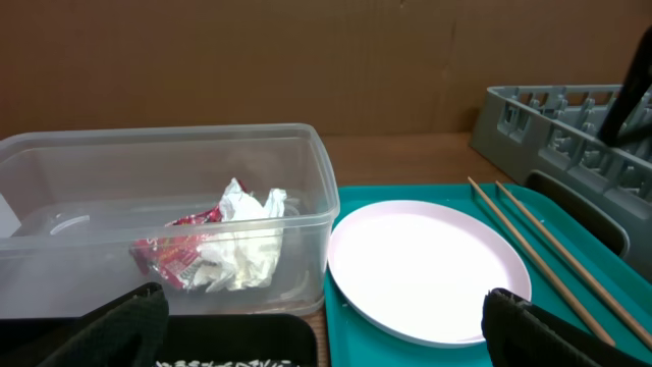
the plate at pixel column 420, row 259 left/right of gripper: Right
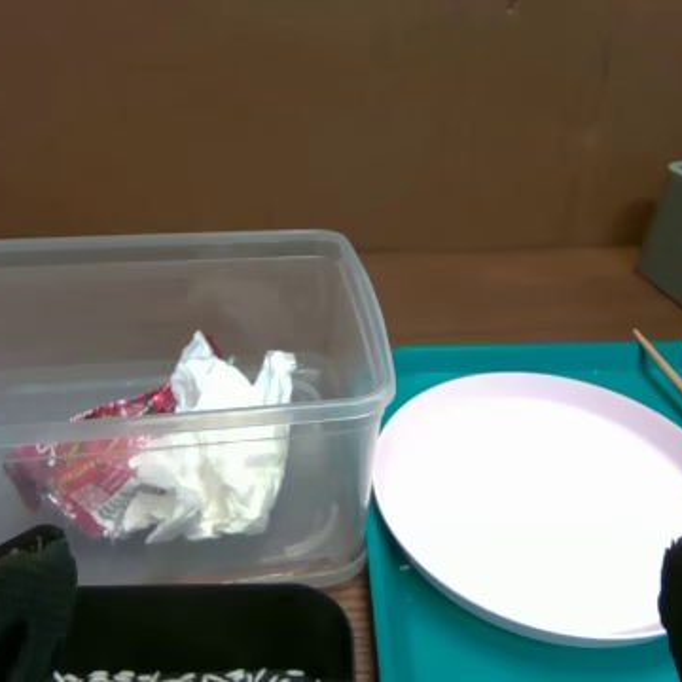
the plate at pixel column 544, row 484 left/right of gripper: Right
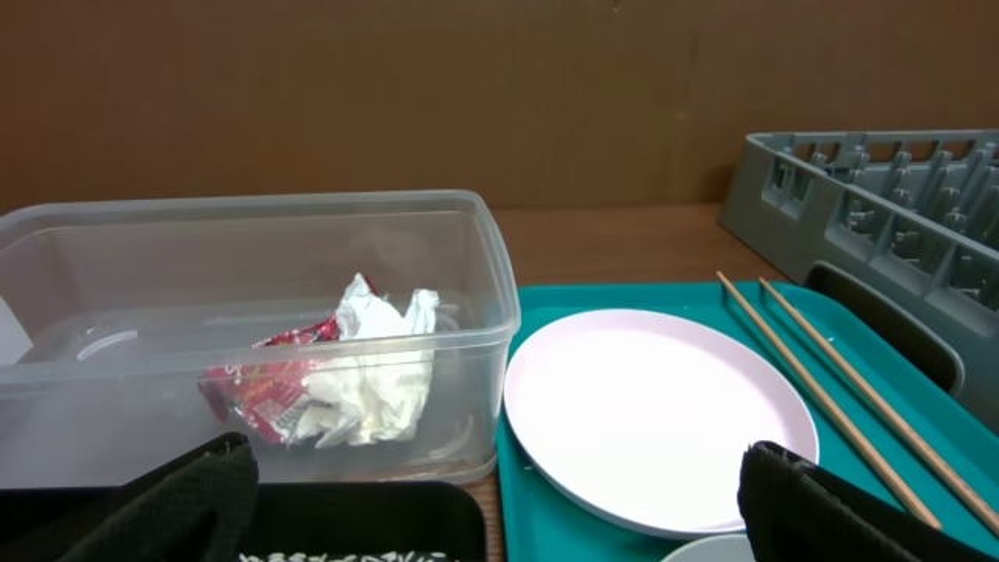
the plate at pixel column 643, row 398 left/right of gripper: Right
